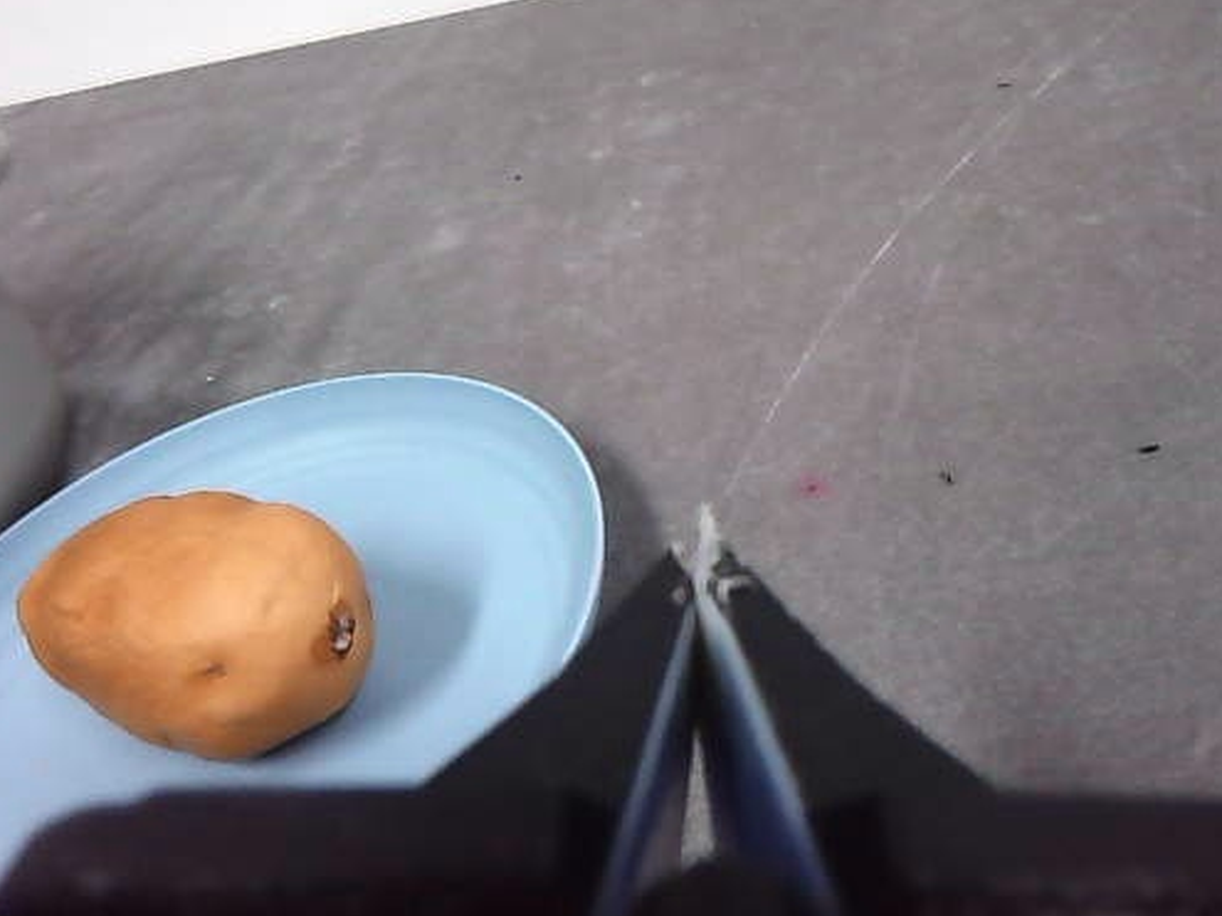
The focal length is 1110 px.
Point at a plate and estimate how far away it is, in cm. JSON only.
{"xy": [465, 497], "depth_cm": 32.8}
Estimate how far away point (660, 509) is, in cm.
31.8
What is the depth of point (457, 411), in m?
0.345
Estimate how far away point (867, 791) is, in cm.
7.9
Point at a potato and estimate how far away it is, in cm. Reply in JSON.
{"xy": [206, 616], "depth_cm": 23.9}
